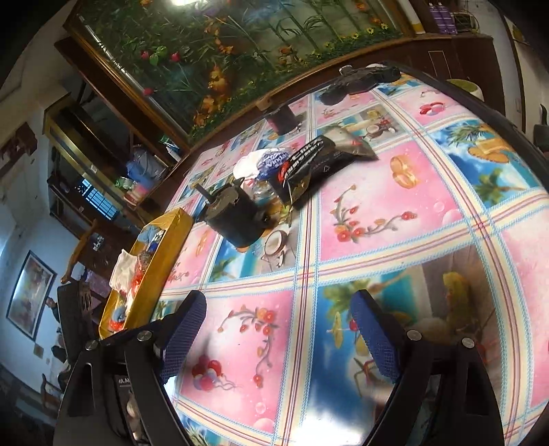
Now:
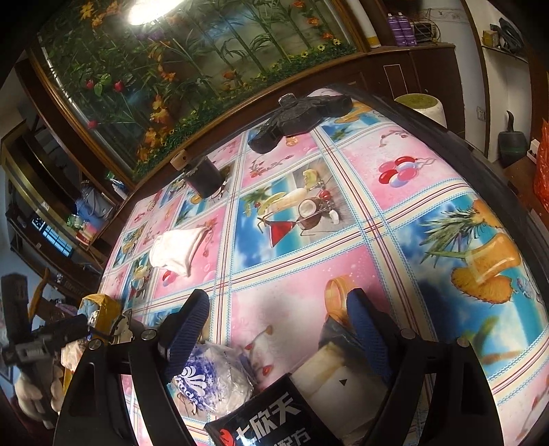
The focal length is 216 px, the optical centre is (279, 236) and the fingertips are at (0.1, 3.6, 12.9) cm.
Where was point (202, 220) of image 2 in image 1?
[284, 145]
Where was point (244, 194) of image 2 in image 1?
[320, 126]
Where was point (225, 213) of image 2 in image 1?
[304, 138]
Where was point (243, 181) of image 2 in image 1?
[318, 121]
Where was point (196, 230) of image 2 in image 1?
[282, 149]
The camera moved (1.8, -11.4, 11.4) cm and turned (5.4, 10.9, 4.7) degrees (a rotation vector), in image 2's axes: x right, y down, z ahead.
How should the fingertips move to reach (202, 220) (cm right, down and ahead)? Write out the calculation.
Same point in image 1: (284, 145)
Lens distortion: too large to triangulate
Depth: about 33.6 cm
Right of the camera: about -12.6 cm
Down from the camera: about -2.6 cm
Offset = (right, down, depth) - fingertips = (-12.6, -2.6, 33.6) - (0.1, 3.6, 12.9) = (-12.7, -6.2, 20.7) cm
Between the fingers? no
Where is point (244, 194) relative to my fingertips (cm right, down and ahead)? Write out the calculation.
Same point in image 1: (320, 126)
Lens distortion: too large to triangulate
Depth: about 31.6 cm
Right of the camera: about -5.3 cm
Down from the camera: about -6.3 cm
Offset = (right, down, depth) - fingertips = (-5.3, -6.3, 31.6) - (0.1, 3.6, 12.9) = (-5.4, -9.9, 18.7) cm
Between the fingers? no
